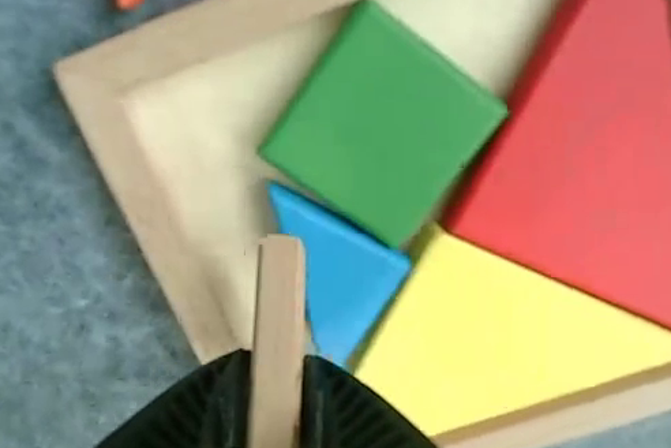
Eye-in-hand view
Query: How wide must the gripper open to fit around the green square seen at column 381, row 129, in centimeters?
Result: 3.5 cm
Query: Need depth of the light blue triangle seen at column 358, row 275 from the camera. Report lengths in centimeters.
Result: 12.9 cm
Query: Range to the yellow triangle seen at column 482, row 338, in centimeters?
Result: 13.5 cm
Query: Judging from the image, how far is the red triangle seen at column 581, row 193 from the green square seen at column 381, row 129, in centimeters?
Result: 4.3 cm
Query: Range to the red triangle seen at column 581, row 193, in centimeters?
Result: 12.4 cm
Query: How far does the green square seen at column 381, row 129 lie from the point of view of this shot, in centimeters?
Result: 11.8 cm
